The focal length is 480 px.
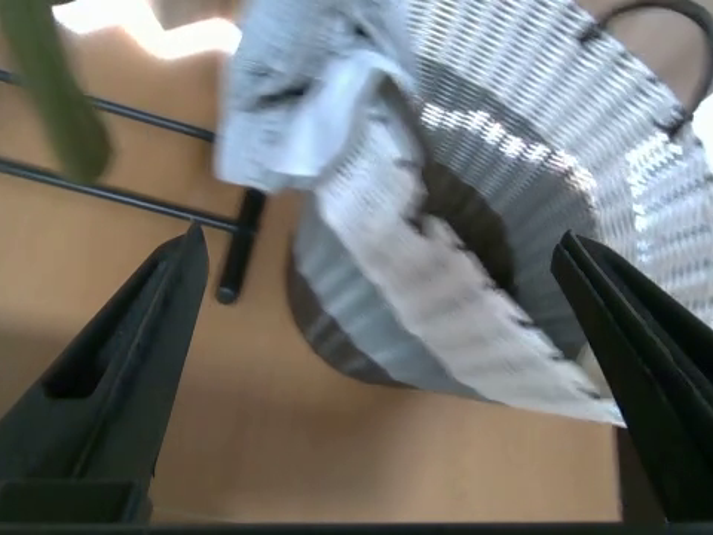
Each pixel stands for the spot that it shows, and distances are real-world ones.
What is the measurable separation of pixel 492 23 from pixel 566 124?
0.144m

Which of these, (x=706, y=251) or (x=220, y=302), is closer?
(x=706, y=251)

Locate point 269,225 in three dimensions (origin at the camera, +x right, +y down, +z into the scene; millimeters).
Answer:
(-141, -69, 782)

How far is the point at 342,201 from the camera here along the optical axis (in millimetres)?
399

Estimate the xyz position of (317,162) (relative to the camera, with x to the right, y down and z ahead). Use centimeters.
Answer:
(-3.0, -8.0, 37.0)

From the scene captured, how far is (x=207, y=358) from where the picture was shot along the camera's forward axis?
2.283ft

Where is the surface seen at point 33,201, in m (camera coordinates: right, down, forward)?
(-0.466, -0.095, 0.682)

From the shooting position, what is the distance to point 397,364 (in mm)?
548

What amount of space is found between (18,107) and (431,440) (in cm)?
81.6

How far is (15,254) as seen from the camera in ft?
2.159

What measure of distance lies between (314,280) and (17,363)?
41.6cm

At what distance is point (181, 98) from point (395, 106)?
59.5cm

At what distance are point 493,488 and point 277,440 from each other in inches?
14.00

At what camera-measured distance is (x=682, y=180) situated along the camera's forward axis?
47.6 centimetres

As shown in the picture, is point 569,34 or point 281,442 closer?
point 569,34

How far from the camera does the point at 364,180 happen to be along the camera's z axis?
0.373m

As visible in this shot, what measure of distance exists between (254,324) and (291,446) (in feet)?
0.611

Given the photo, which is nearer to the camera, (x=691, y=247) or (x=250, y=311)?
(x=691, y=247)

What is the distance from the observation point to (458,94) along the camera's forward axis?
2.049 feet

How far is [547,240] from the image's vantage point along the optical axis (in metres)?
0.649

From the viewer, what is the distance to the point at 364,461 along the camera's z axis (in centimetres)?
72.0
